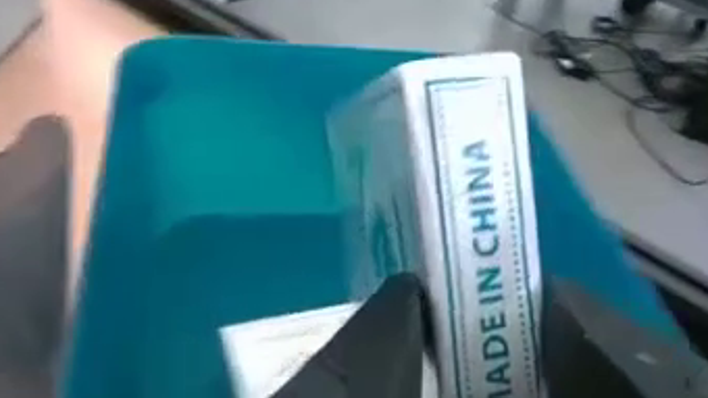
- So how far is the spot at pixel (296, 321) from the spot at pixel (663, 209)?
1) 290.5 centimetres
2) 472.3 centimetres
3) 178.7 centimetres
4) 768.0 centimetres
- 3
- How far into the scene is the spot at pixel (296, 321), counting from the camera?
1) 15.1 centimetres
2) 31.2 centimetres
- 1
- Measure how much further back the spot at pixel (592, 80) is relative to the spot at pixel (267, 157).
1) 200.9 centimetres
2) 363.8 centimetres
- 1
- What's the range from the camera to the spot at pixel (121, 42)?
1) 51.2 centimetres
2) 34.3 centimetres
3) 76.6 centimetres
- 2
- Who's closer to the camera, the spot at pixel (390, 330) or the spot at pixel (698, 203)?
1) the spot at pixel (390, 330)
2) the spot at pixel (698, 203)
- 1
- What depth does the camera see the spot at pixel (663, 209) at?
1) 96.8 centimetres
2) 172.7 centimetres
- 2
